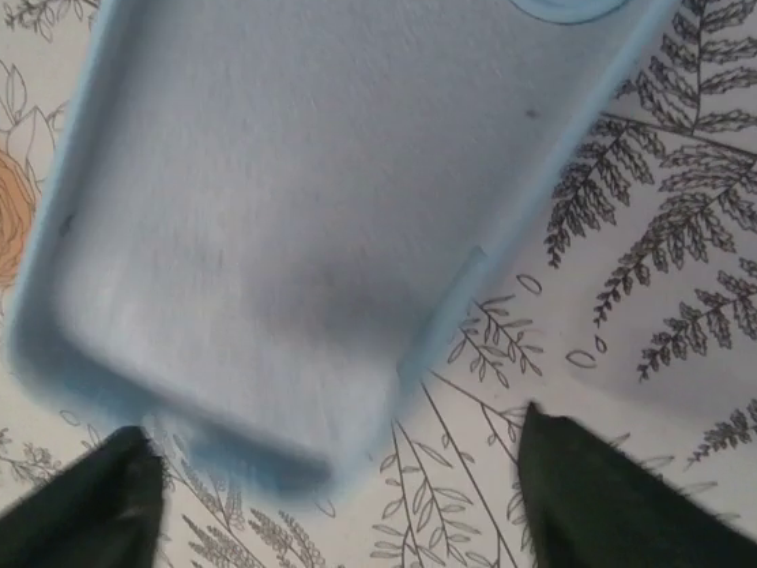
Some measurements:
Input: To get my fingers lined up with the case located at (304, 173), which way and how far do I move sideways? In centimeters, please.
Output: left 1.0cm
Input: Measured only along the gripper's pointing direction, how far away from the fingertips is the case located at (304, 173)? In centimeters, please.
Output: approximately 4.0cm
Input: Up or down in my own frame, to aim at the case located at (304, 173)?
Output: up
